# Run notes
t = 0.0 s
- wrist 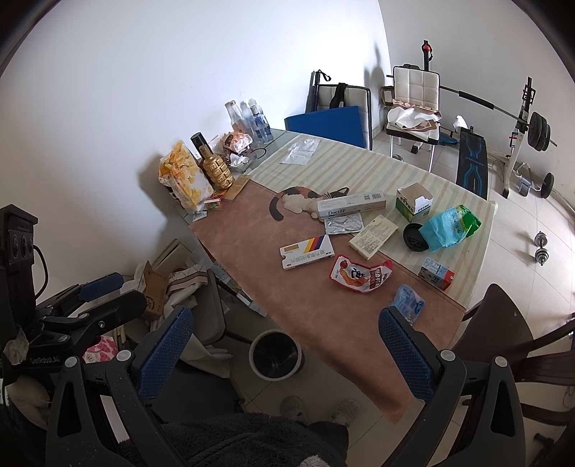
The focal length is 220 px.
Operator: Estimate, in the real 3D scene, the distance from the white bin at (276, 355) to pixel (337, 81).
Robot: The estimated distance from pixel (337, 81) to the white bin at (276, 355) is 1.936 meters.
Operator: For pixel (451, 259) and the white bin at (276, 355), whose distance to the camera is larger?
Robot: Of pixel (451, 259) and the white bin at (276, 355), the more remote from the camera is the white bin at (276, 355).
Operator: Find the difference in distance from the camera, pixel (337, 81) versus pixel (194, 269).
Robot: Pixel (337, 81) is more remote from the camera than pixel (194, 269) by 0.345 meters.
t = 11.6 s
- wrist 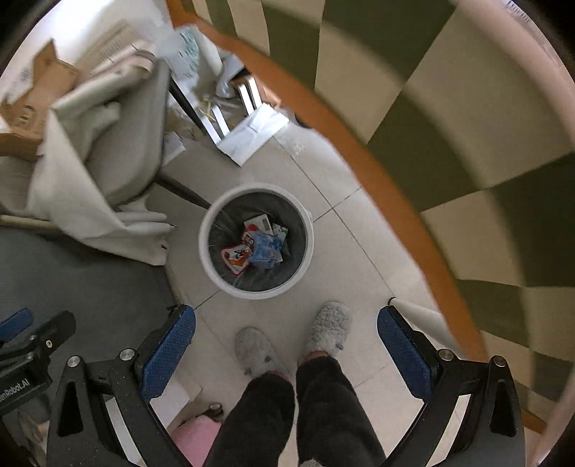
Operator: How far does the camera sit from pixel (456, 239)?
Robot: Seen from the camera, pixel (456, 239) lies at a depth of 0.139 meters.
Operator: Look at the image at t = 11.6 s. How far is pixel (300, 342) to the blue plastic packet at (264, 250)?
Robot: The actual distance between pixel (300, 342) and the blue plastic packet at (264, 250) is close to 0.359 meters.
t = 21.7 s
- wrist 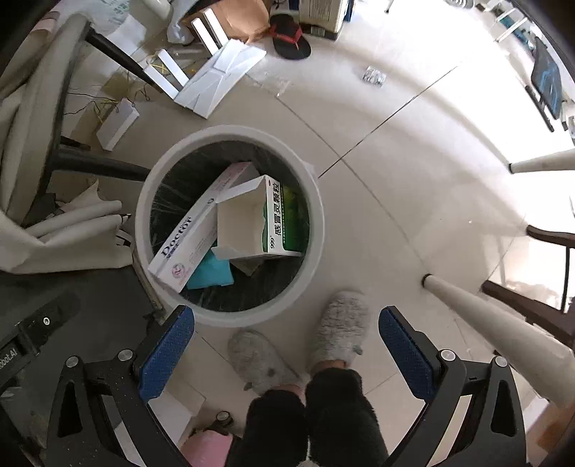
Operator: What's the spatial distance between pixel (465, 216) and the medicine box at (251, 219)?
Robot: The distance from pixel (465, 216) to the medicine box at (251, 219) is 0.619 meters.
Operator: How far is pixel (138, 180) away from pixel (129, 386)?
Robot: A straight line from pixel (138, 180) to pixel (129, 386) would be 0.427 meters long.
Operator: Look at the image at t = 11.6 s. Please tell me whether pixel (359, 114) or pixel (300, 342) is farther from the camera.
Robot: Of pixel (359, 114) and pixel (300, 342), the more remote from the camera is pixel (300, 342).
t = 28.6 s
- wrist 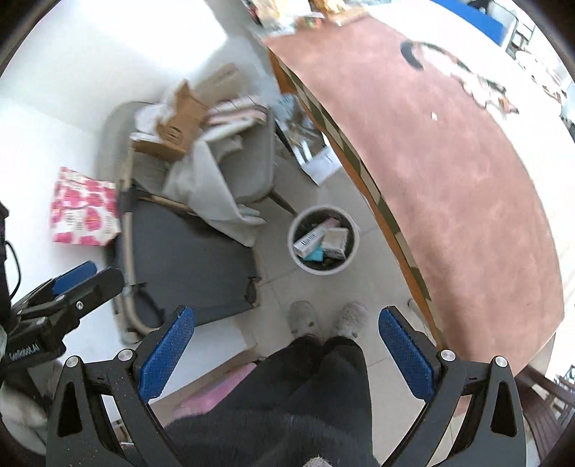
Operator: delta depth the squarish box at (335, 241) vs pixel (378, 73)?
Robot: How much farther the squarish box at (335, 241) is than pixel (378, 73) from the camera: 0.471 meters.
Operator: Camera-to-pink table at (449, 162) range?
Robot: The camera sees the pink table at (449, 162) at a depth of 0.250 meters.
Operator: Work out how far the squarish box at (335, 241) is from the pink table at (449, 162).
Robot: The vector from the squarish box at (335, 241) to the pink table at (449, 162) has a length of 0.539 meters.
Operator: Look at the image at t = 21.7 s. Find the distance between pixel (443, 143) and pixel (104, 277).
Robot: Between pixel (443, 143) and pixel (104, 277), the distance is 1.003 meters.
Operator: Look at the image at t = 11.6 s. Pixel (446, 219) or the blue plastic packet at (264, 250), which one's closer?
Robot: Between the blue plastic packet at (264, 250) and pixel (446, 219), the one that comes first in depth is pixel (446, 219).
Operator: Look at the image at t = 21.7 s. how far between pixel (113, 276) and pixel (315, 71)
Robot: Measured in 3D, the distance from pixel (113, 276) to pixel (315, 71) is 0.793 meters.
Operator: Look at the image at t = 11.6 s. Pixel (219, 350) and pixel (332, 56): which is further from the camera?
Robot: Of the two, pixel (219, 350) and pixel (332, 56), the farther is pixel (219, 350).
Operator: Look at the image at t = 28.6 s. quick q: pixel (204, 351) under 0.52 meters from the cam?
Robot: No.
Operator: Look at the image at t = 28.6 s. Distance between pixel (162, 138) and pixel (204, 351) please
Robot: Taking depth into account, pixel (162, 138) and pixel (204, 351) are 0.778 meters apart.
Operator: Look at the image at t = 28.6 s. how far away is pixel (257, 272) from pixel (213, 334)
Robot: The 3D distance between pixel (213, 334) and pixel (257, 272) comes to 0.413 meters.
